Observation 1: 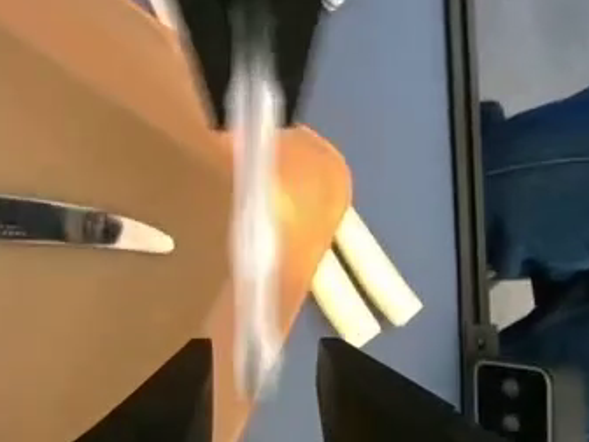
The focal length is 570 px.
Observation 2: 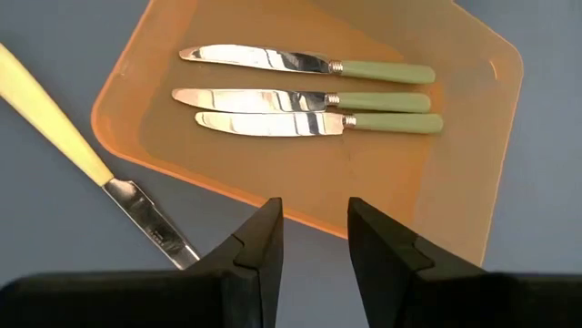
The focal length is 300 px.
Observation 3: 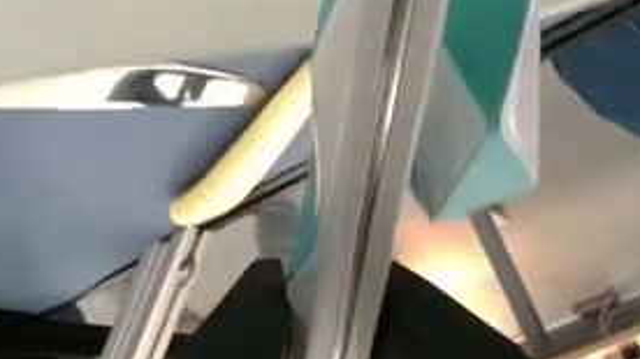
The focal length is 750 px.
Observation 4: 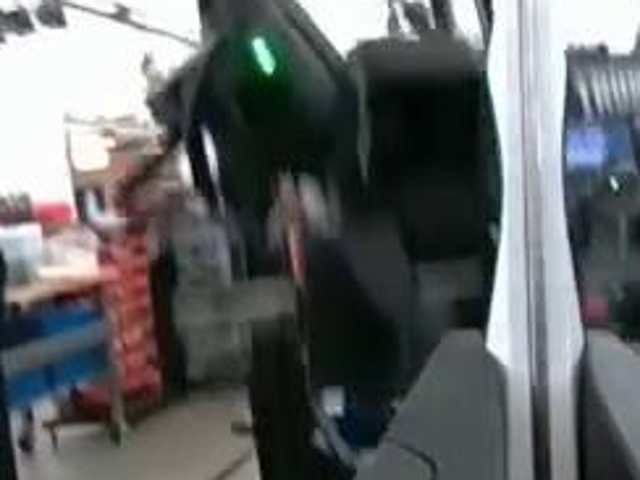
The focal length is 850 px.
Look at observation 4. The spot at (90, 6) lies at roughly 5.264 meters from the camera.
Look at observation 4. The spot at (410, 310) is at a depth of 0.258 meters.
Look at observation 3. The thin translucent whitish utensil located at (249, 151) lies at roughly 0.274 meters from the camera.
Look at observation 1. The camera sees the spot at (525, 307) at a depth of 0.686 meters.
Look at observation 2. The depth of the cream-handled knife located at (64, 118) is 0.183 meters.
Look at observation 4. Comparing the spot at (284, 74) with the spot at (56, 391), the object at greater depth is the spot at (56, 391).
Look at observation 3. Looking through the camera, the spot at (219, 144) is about 0.280 meters away.
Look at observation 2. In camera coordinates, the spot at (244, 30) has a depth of 0.227 meters.
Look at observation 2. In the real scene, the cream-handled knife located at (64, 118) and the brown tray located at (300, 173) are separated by 0.162 meters, point to point.
